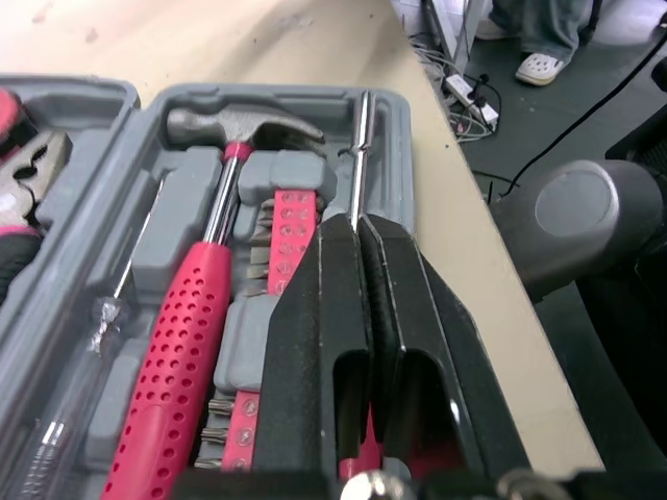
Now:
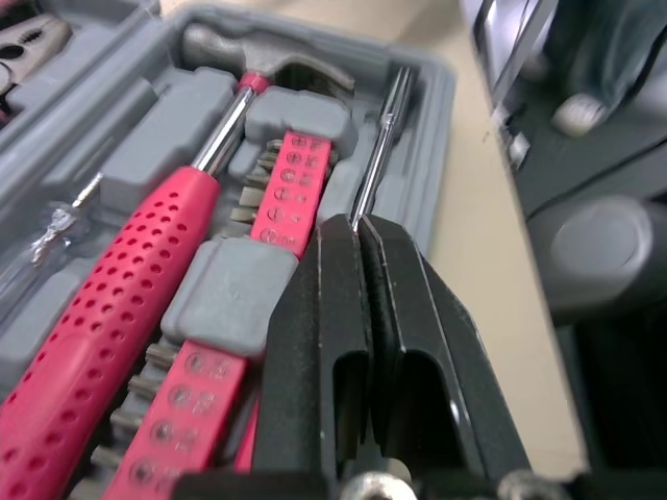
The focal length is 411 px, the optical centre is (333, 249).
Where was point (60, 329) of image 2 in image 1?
[137, 404]
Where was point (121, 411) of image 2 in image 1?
[201, 459]
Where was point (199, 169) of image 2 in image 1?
[210, 241]
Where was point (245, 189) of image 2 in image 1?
[253, 249]
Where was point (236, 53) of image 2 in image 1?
[215, 128]
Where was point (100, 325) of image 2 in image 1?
[168, 394]
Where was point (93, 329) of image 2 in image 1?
[163, 399]
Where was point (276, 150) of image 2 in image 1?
[270, 208]
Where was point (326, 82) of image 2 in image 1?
[298, 136]
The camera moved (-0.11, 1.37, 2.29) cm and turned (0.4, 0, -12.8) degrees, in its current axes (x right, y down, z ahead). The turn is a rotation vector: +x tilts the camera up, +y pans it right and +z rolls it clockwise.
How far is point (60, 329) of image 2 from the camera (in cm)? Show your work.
In image 1: (137, 404)
Lens distortion: small
Without the rotation = (137, 404) rotated by (-0.4, 0, 12.8) degrees = (107, 360)
Parallax in x = 107 − 60 = 47 px
Pixels from centre = 107 − 333 = -226 px
Depth = (focal length × move right − pixels from centre × move ahead) / parallax = (411 × (-0.11) − (-226) × 2.29) / 47 = (-45.21 − (-517.54)) / 47 = 472.33 / 47 = 10.0 cm
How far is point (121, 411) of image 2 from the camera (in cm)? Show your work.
In image 1: (201, 459)
Lens distortion: small
Without the rotation = (201, 459) rotated by (-0.4, 0, 12.8) degrees = (157, 428)
Parallax in x = 157 − 121 = 36 px
Pixels from centre = 157 − 333 = -176 px
Depth = (focal length × move right − pixels from centre × move ahead) / parallax = (411 × (-0.11) − (-176) × 2.29) / 36 = (-45.21 − (-403.04)) / 36 = 357.83 / 36 = 9.9 cm
